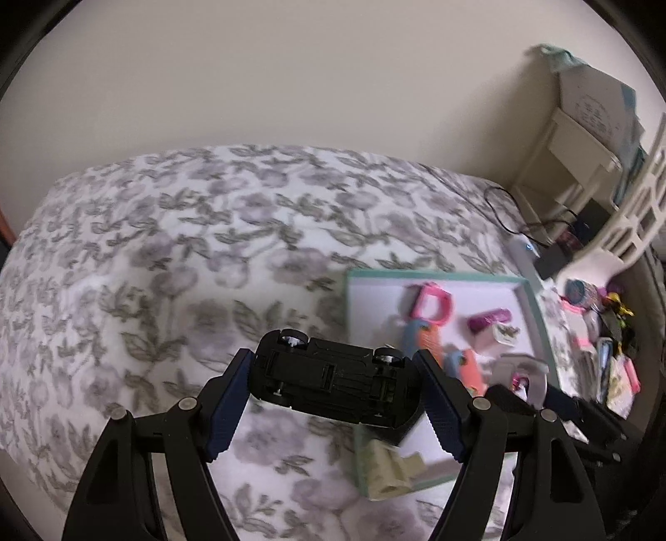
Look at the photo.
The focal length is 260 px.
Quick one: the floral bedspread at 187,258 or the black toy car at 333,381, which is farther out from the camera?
The floral bedspread.

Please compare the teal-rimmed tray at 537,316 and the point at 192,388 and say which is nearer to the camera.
The point at 192,388.

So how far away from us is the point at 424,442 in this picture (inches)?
About 8.5 in.

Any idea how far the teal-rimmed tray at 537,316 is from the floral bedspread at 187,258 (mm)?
About 502 mm.

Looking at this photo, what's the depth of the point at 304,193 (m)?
About 0.377 m.

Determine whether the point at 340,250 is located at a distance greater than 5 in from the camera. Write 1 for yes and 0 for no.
1

